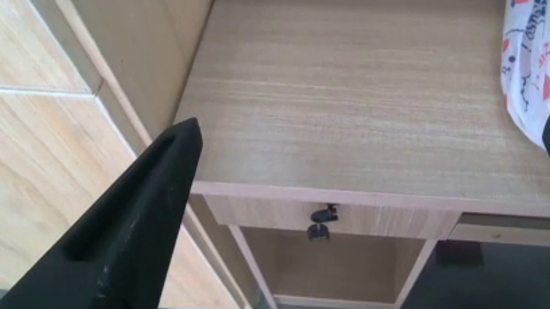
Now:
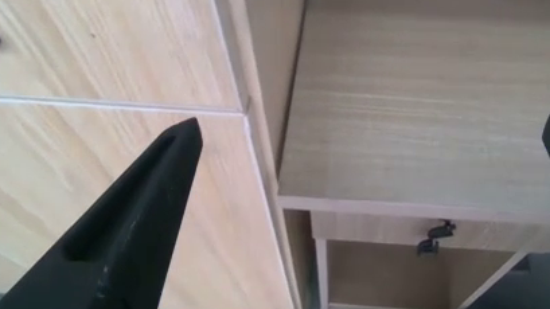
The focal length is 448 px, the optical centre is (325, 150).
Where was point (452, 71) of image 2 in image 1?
[348, 59]
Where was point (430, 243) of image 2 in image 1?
[316, 228]
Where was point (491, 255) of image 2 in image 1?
[414, 244]
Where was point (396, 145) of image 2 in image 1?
[280, 130]
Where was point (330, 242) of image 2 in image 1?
[242, 229]
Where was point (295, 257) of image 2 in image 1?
[215, 244]
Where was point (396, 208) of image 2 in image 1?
[272, 190]
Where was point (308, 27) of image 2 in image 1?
[214, 17]
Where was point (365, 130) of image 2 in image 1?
[252, 116]
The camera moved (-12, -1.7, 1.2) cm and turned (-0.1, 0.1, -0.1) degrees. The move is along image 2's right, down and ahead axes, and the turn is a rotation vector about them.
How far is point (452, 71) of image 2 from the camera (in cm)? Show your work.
Match in image 1: (348, 59)
Lens distortion: small
With the camera's turn undone = (348, 59) rotated by (0.1, -0.1, 0.1) degrees = (347, 58)
Disparity in x = 347 - 452 = -105 px
Pixels from centre = 347 - 325 = 22 px
Depth = (focal length * move right - pixels from centre * move ahead) / disparity = (448 * (-12) - 22 * 1.2) / (-105) = (-5376 - 26.4) / (-105) = -5402.4 / (-105) = 51.5 cm
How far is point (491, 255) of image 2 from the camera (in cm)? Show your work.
Match in image 1: (414, 244)
Lens distortion: small
With the camera's turn undone = (414, 244) rotated by (0.1, -0.1, 0.1) degrees = (413, 243)
Disparity in x = 413 - 491 = -78 px
Pixels from centre = 413 - 325 = 88 px
Depth = (focal length * move right - pixels from centre * move ahead) / disparity = (448 * (-12) - 88 * 1.2) / (-78) = (-5376 - 105.6) / (-78) = -5481.6 / (-78) = 70.3 cm
